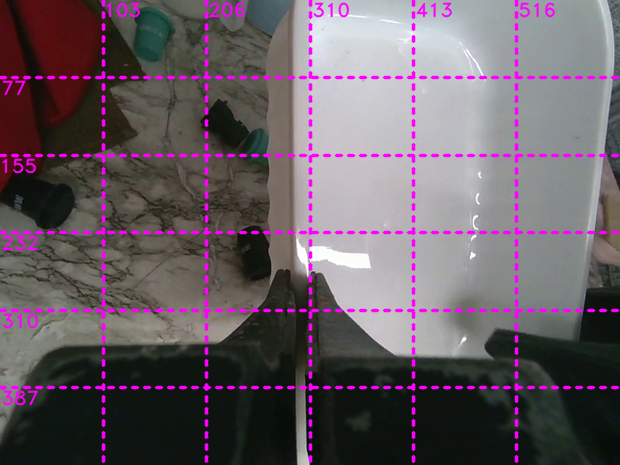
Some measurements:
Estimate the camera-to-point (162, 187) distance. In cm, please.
34.4 centimeters.
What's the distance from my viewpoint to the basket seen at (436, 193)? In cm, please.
23.2 centimeters.
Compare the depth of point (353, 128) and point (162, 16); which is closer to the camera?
Point (353, 128).
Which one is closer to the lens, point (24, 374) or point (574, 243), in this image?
Point (574, 243).
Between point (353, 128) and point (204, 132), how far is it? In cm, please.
21.8 centimeters.
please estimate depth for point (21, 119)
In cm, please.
25.6 centimeters.
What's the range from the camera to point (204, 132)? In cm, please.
38.6 centimeters.
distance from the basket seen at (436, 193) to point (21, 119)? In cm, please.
28.0 centimeters.
